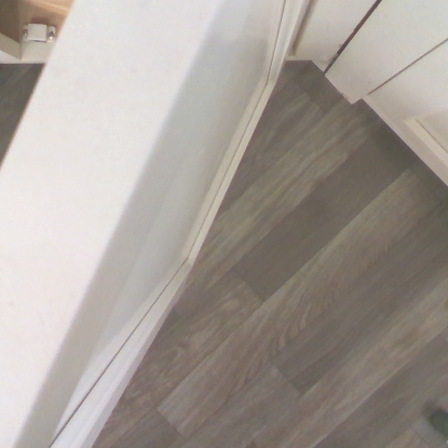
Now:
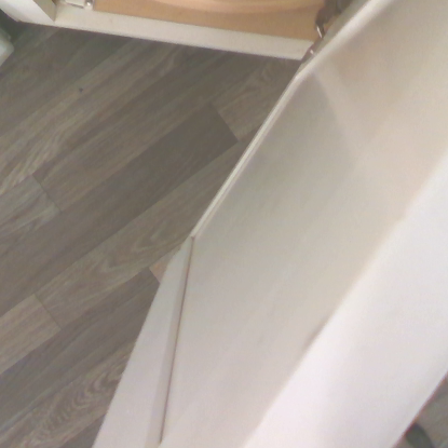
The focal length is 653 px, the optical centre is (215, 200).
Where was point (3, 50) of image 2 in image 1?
out of view
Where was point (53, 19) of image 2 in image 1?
[19, 57]
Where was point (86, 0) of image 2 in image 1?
[48, 34]
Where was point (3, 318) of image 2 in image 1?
hidden
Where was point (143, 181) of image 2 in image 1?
hidden
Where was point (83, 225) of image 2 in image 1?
hidden
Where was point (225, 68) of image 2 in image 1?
hidden
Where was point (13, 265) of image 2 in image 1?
hidden
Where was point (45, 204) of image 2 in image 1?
hidden
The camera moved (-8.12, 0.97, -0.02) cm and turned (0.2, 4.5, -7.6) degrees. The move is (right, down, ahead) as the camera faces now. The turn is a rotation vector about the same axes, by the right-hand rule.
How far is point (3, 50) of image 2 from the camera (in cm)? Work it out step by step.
Match in image 1: out of view, so can't triangulate
Depth by eye ≈ 76.4 cm
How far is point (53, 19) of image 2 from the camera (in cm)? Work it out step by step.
Match in image 1: (19, 57)
Lens distortion: small
With the camera's turn undone = (19, 57) rotated by (-0.2, -4.5, 7.6) degrees = (-17, 27)
Disparity in x = -17 − 53 = -70 px
Pixels from centre = -17 − 215 = -232 px
Depth = (focal length × move right − pixels from centre × move ahead) / disparity = (653 × (-8.12) − (-232) × (-0.02)) / (-70) = (-5302.36 − 4.64) / (-70) = -5307 / (-70) = 75.8 cm
